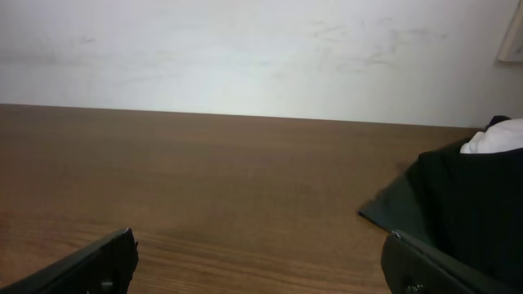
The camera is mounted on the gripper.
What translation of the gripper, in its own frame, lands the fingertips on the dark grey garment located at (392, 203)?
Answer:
Right 18.1 centimetres / down 15.0 centimetres / forward 22.5 centimetres.
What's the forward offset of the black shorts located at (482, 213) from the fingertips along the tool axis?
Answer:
18.9 centimetres.
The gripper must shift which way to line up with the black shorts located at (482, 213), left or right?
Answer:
Right.
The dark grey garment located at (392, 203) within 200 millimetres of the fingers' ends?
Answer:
No.
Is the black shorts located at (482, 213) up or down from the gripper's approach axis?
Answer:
Down.
